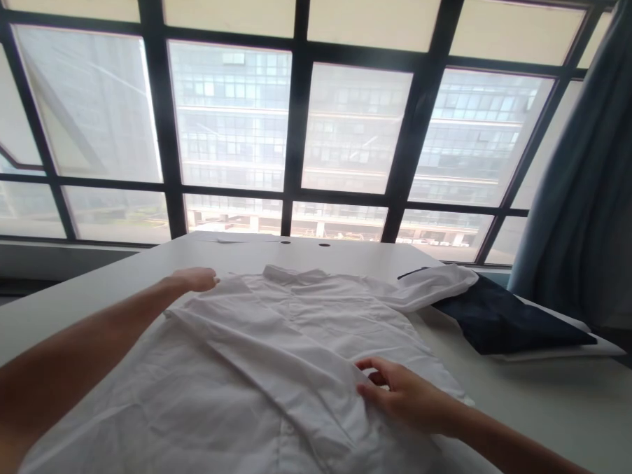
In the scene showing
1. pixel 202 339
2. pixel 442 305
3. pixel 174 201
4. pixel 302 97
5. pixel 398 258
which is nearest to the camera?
pixel 202 339

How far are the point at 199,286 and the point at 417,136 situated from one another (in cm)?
179.1

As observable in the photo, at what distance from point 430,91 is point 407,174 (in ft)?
2.29

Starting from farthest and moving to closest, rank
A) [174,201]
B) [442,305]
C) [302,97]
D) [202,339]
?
[174,201]
[302,97]
[442,305]
[202,339]

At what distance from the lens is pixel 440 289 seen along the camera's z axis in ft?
1.77

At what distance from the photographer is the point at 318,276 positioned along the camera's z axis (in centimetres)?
68.4

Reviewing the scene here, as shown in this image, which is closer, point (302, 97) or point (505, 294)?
point (505, 294)

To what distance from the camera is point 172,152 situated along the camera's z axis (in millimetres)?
1478

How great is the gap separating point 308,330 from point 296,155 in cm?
146.4

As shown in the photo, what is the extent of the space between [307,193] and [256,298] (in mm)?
1252

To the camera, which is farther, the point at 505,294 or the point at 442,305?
the point at 505,294

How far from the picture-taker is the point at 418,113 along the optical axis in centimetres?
151.2

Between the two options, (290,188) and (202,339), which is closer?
(202,339)

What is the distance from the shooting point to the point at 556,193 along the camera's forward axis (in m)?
1.55

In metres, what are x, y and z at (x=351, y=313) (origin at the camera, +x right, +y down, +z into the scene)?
(0.081, 0.234, 0.512)

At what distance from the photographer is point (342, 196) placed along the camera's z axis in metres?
1.65

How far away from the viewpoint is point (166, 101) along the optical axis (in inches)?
51.87

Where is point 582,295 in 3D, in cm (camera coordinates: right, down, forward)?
(202.0, 58.7, 170.2)

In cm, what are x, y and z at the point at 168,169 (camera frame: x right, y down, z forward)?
(-99.1, -60.0, 151.3)

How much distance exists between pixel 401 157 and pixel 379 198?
39.1cm

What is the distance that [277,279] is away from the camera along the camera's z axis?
65.3cm

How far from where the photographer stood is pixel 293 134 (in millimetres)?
1476

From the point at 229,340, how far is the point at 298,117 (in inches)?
65.58
